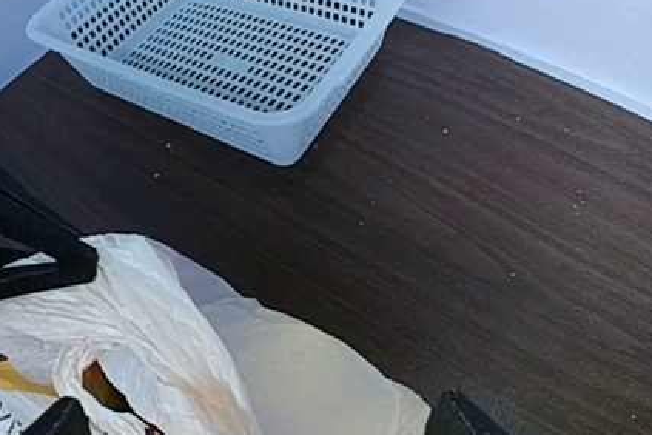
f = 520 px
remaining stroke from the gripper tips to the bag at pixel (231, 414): 41mm
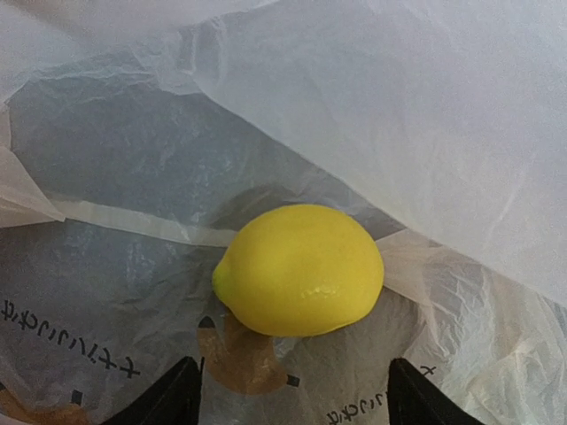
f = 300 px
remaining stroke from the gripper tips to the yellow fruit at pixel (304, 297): 23mm
